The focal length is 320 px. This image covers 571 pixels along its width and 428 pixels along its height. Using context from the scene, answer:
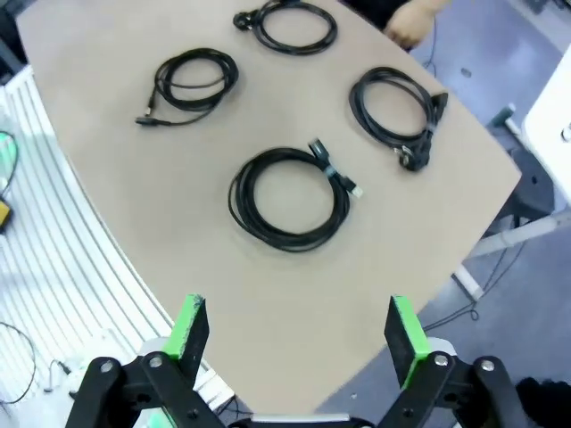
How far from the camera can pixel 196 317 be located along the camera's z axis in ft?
0.390

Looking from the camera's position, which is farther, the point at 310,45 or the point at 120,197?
the point at 310,45

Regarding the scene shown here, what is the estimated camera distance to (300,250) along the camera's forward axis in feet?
1.346

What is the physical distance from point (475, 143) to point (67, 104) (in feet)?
2.427

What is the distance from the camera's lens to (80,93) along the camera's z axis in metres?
0.481

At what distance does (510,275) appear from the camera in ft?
4.287

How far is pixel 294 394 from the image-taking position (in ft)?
1.241

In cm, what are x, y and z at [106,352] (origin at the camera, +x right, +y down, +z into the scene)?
(-32.9, 24.1, 49.6)

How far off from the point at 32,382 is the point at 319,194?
27.70 inches

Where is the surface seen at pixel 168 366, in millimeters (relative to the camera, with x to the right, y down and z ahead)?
(-37, 45, 89)

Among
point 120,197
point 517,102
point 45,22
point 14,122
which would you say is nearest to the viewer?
point 120,197

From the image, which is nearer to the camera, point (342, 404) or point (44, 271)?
point (44, 271)

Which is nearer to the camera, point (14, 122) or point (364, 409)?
point (14, 122)

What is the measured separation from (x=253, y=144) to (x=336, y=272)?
217mm

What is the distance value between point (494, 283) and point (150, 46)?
1.598 metres

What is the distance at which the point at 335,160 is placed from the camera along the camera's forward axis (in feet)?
1.524

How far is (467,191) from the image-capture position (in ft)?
1.527

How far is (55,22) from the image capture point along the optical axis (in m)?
0.535

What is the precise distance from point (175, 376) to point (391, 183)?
0.432 meters

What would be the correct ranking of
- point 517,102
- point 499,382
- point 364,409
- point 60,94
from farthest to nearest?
point 517,102
point 364,409
point 60,94
point 499,382

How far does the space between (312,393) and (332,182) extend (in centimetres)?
28.8

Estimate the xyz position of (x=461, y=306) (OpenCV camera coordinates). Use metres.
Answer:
(0.785, 0.382, 1.269)

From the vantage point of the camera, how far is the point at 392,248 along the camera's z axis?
43.6 centimetres
